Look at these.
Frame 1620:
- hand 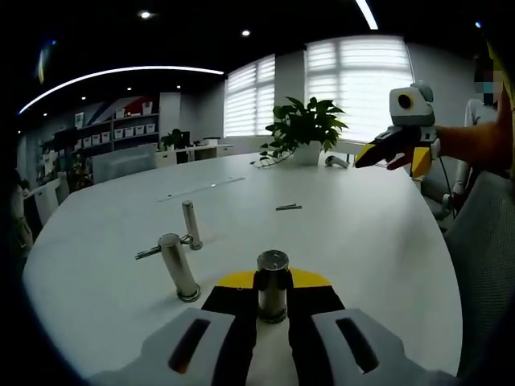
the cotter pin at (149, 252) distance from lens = 10 centimeters
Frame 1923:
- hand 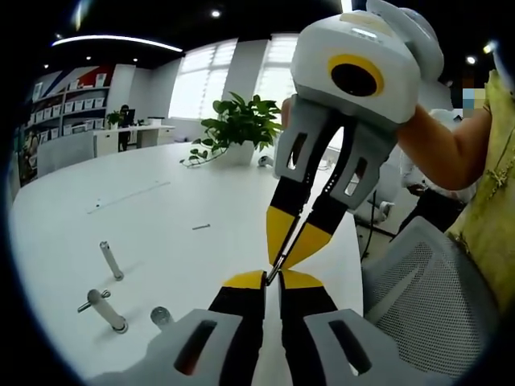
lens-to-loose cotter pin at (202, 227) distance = 32 centimeters
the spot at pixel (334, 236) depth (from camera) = 39 centimeters
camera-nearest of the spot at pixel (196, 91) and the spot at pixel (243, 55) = The spot at pixel (243, 55)
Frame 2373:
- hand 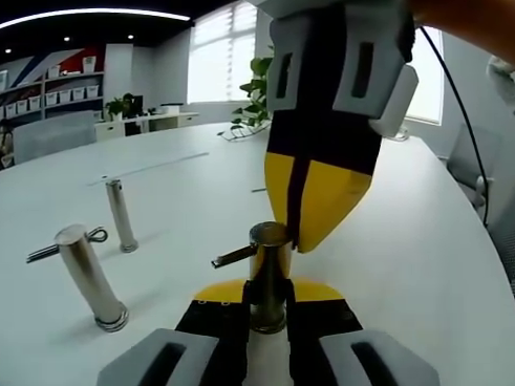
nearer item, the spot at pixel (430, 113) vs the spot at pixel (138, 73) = The spot at pixel (430, 113)
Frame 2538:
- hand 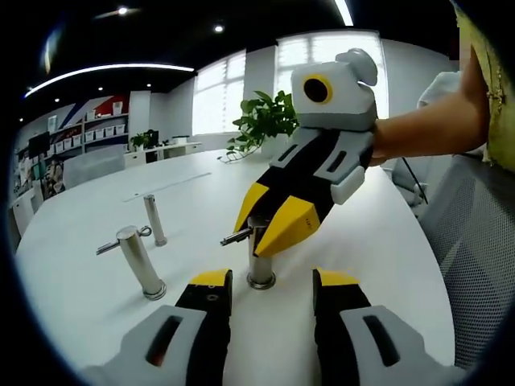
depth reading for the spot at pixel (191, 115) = 372 centimeters
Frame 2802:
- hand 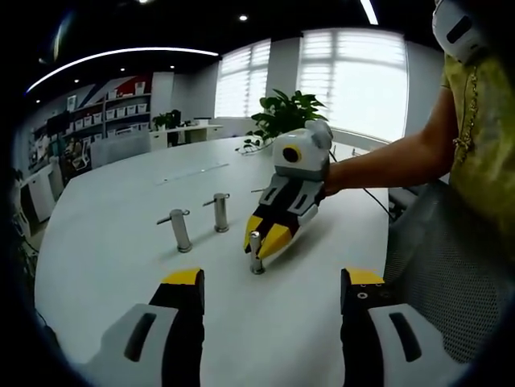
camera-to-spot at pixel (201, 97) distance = 410 centimeters
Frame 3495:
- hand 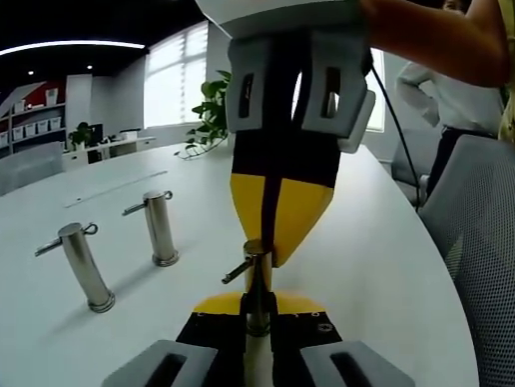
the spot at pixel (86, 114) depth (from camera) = 360 centimeters
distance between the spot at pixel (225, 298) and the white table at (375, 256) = 16 centimeters
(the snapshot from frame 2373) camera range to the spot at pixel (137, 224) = 21 centimeters
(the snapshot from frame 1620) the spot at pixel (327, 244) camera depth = 22 centimeters
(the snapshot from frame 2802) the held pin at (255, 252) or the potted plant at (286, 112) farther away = The potted plant
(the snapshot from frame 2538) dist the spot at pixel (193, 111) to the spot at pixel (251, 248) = 462 centimeters
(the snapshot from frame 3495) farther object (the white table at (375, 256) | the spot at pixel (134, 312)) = The white table at (375, 256)
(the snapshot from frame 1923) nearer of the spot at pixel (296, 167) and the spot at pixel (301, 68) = The spot at pixel (301, 68)
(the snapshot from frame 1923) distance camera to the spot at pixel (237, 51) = 223 centimeters
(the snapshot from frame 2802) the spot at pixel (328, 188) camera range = 28 centimeters
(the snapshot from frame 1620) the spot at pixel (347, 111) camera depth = 205 centimeters
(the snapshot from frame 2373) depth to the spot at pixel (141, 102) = 308 centimeters
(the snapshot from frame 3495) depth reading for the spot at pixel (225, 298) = 9 centimeters
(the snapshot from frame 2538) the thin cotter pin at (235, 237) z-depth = 11 centimeters
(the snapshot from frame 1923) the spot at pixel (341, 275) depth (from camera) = 27 centimeters
